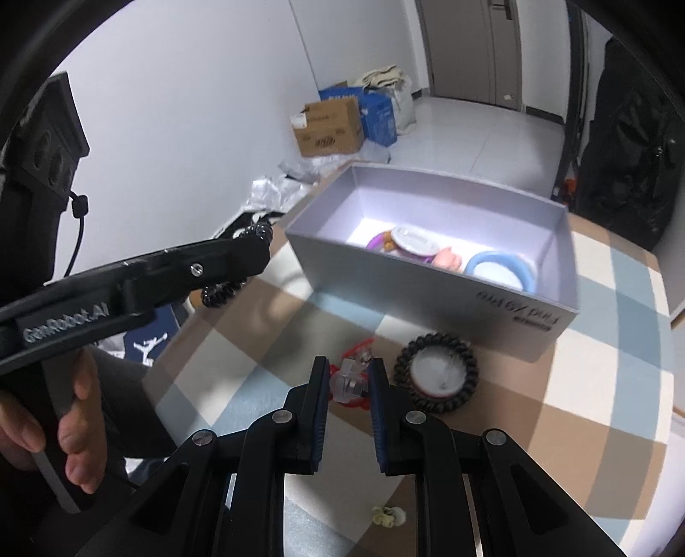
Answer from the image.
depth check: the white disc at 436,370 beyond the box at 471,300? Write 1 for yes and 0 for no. 1
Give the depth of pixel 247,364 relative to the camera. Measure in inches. approximately 7.2 in
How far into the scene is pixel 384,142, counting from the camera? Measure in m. approximately 1.179 m
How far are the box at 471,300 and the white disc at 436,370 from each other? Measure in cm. approximately 5.1 cm
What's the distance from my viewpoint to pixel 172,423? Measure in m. approximately 0.162 m
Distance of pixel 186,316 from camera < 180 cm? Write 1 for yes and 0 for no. 1
